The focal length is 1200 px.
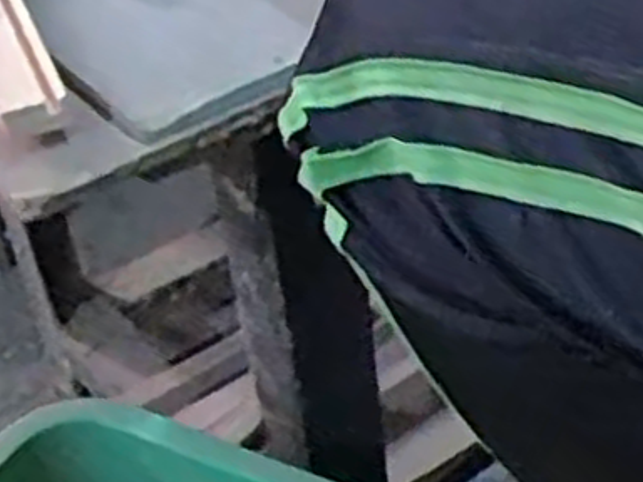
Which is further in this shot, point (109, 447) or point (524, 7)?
point (109, 447)

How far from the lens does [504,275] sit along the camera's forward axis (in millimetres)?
340

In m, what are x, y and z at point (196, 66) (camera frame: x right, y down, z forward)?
(-0.045, -0.064, 0.435)

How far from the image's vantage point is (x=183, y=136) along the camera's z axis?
1.314ft

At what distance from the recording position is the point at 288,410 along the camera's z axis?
55.2 cm

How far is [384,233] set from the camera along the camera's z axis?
36.0 cm

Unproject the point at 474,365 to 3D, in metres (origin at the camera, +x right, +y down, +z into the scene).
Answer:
(0.050, 0.041, 0.390)

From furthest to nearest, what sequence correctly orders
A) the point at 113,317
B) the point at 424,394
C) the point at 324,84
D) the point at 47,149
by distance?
the point at 113,317
the point at 424,394
the point at 47,149
the point at 324,84

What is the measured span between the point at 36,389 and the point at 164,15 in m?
0.598

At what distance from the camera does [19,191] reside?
0.377 meters

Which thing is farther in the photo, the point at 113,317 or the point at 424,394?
the point at 113,317

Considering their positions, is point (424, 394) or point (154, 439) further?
point (424, 394)

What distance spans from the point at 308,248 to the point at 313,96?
13.5cm

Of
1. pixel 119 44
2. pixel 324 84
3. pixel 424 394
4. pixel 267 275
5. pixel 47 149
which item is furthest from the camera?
pixel 424 394

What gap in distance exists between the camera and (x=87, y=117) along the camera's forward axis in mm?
405

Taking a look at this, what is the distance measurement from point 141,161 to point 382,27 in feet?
0.317

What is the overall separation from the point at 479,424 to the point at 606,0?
0.164 m

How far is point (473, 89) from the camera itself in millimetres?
319

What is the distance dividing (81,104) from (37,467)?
18.9 centimetres

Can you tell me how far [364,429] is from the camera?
1.915ft

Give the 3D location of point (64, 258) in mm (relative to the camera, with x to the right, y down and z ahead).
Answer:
(-196, 13, 923)

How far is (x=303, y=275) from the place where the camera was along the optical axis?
19.70 inches

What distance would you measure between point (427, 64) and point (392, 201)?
0.143 feet
